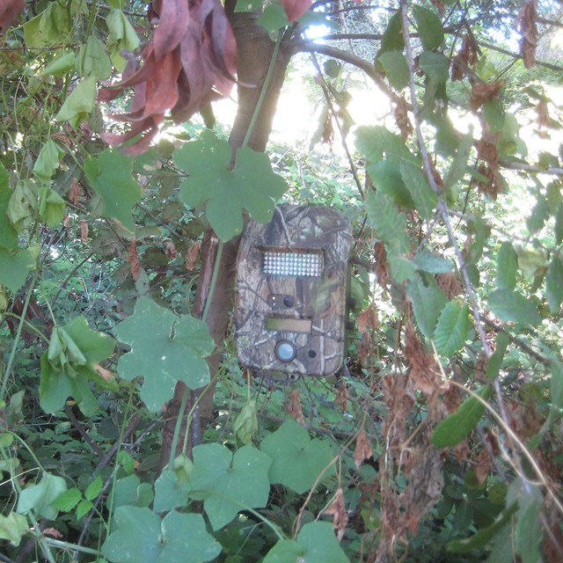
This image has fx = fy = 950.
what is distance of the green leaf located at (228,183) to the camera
Roughly 104.4 centimetres

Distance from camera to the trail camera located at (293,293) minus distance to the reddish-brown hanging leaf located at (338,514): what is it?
Roughly 14.9 centimetres

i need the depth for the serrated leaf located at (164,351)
Roughly 99.9 centimetres

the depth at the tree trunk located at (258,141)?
Roughly 115.3 centimetres

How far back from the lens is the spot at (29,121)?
Roughly 126.3 centimetres

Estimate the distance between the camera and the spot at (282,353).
Roughly 107.8 centimetres

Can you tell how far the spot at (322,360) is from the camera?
Roughly 107.3 centimetres

